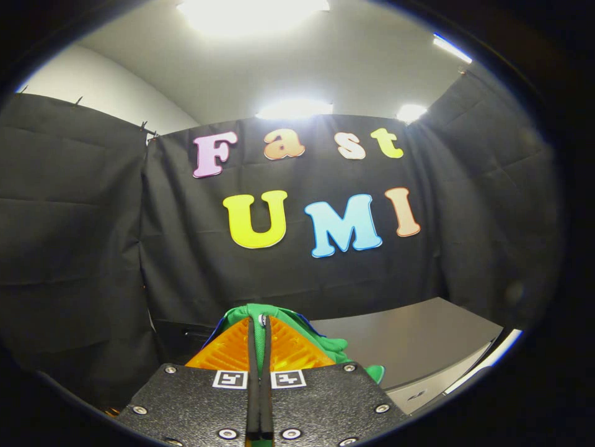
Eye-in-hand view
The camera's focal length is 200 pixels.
quick q: the spot at 274,349 under 0.2 m from the cam?
Yes
Estimate depth: the spot at 427,258. [m]
0.974 m
dist the spot at 274,349 to the spot at 357,293? [m]
0.938 m
I'd like the distance from the camera to the spot at 315,307. [m]
0.893 m
From the camera, how far is the spot at 191,222? [m]
0.902 m
In this picture, how far from the camera is the spot at 281,237? [m]
0.979 m
what is distance of the spot at 415,202 to the camera
[m]
1.033 m
